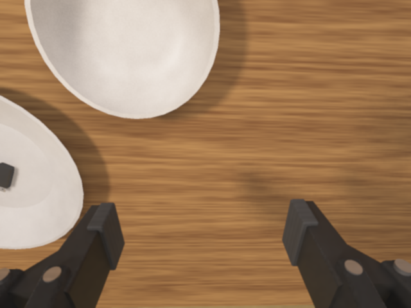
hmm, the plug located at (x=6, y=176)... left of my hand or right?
Confirmed: left.
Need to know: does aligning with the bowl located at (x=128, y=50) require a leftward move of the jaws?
Yes.
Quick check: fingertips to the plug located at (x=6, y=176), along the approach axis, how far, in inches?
4.0 in forward.
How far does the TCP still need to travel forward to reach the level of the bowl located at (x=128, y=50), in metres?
Approx. 0.114 m.
